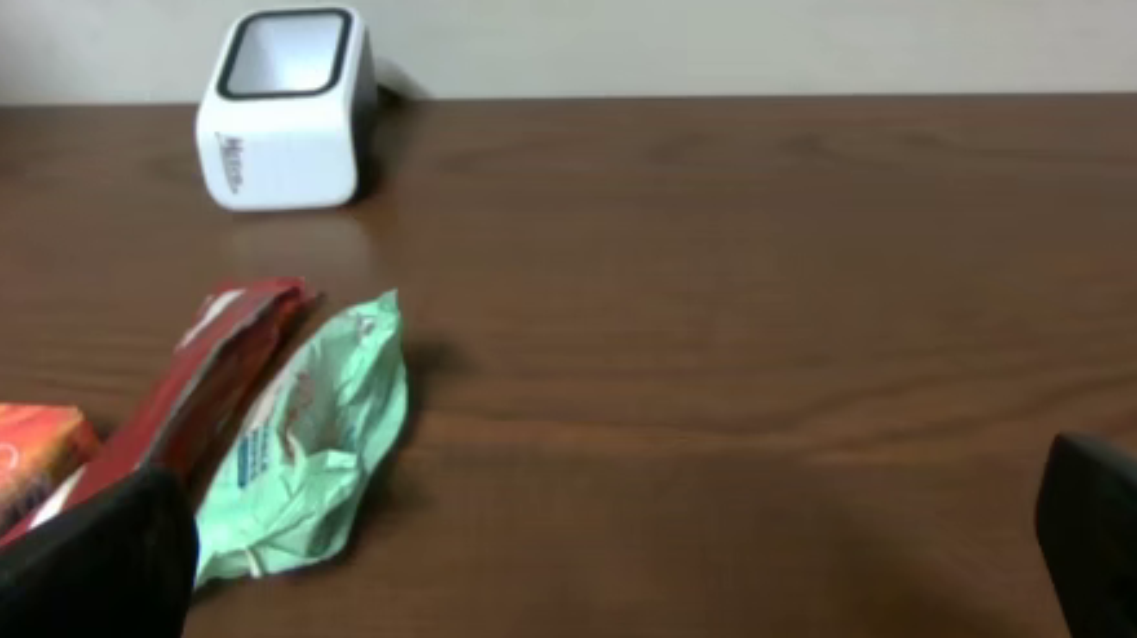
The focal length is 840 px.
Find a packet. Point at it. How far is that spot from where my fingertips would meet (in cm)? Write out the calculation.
Where the fingertips would meet: at (595, 529), depth ≈ 9.5 cm
Packet: at (321, 427), depth ≈ 28.7 cm
Forward = object depth − fingertip depth = 28.7 − 9.5 = 19.2 cm
Right of the fingertips ≈ -9.4 cm
Down from the fingertips ≈ 3.6 cm
Total distance = √(forward² + right² + down²) = √(19.2² + (-9.4)² + 3.6²) = 21.7 cm
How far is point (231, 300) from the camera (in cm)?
37.5
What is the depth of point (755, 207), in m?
0.47
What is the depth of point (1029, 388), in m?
0.34
